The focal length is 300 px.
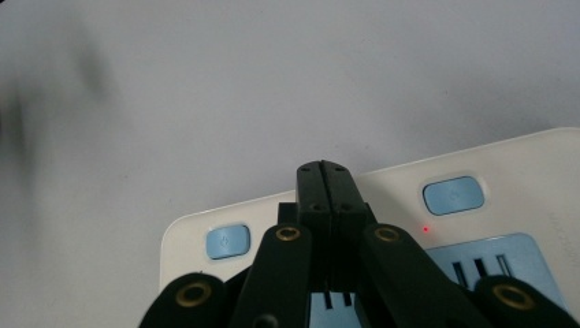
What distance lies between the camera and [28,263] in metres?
0.183

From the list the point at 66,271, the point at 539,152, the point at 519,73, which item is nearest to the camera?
the point at 539,152

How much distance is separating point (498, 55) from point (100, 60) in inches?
10.68

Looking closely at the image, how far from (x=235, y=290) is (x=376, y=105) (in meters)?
0.118

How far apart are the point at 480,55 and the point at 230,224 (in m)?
0.142

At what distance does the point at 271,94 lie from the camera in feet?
0.567

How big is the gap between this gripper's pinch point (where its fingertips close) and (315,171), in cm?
1.7

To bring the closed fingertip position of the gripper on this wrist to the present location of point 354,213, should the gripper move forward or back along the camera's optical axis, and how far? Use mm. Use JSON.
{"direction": "back", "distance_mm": 38}

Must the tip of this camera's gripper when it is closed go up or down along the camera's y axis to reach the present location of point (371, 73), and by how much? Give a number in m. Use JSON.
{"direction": "up", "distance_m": 0.057}

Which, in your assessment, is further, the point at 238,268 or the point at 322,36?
the point at 322,36

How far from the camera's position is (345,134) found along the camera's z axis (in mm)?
150

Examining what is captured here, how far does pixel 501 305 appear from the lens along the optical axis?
0.167 feet

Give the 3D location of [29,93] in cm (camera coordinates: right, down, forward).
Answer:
(-22.1, -6.1, 25.1)

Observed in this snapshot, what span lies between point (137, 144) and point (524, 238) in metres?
0.201

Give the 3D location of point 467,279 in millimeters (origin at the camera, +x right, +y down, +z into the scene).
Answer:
(54, 35, 89)

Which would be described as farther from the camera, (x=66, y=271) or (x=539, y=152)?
(x=66, y=271)

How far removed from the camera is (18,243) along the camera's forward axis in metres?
0.192

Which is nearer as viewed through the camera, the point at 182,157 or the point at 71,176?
the point at 182,157

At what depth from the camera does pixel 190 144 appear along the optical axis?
17.8 cm

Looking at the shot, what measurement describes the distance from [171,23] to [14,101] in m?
0.158

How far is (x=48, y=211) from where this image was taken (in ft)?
0.638

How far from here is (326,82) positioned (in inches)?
6.47

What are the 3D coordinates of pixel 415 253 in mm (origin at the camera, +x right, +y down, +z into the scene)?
(27, 19, 63)

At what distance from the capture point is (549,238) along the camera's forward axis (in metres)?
0.086

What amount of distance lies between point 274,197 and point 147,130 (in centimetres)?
12.1

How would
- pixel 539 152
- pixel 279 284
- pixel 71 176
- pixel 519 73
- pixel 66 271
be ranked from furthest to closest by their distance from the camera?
pixel 71 176, pixel 66 271, pixel 519 73, pixel 539 152, pixel 279 284

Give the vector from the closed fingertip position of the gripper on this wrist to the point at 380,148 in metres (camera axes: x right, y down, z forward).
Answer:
(0.035, -0.016, 0.029)
